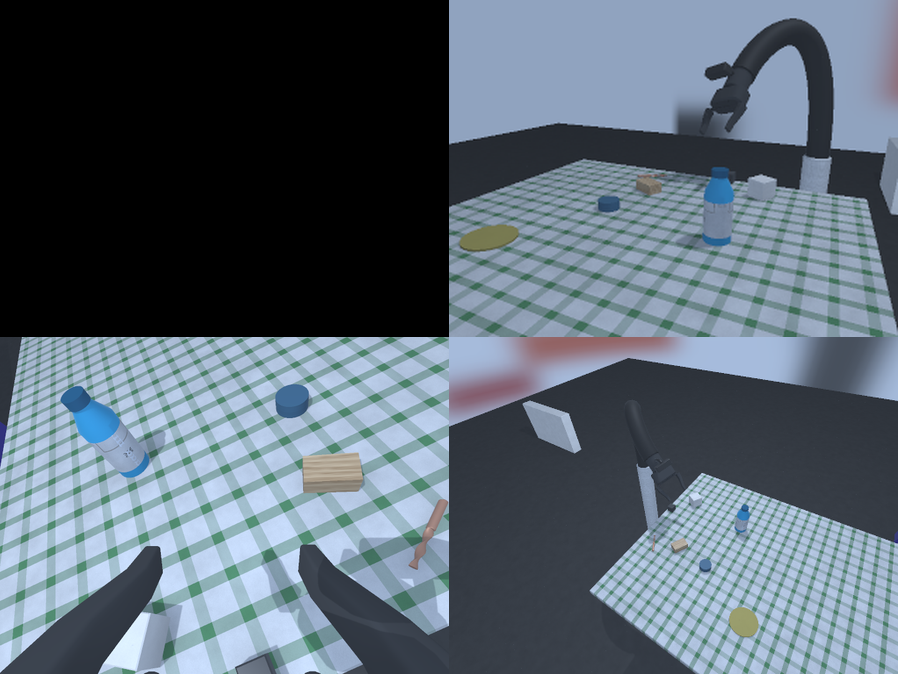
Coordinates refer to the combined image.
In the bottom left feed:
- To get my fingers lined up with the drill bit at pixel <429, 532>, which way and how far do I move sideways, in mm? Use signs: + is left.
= -202
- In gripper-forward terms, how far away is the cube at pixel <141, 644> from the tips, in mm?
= 54
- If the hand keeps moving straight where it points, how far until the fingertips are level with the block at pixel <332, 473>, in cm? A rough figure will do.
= 17
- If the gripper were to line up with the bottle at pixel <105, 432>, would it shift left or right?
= left
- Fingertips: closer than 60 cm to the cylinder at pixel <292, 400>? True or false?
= true
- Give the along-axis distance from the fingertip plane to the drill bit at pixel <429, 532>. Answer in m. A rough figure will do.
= 0.11
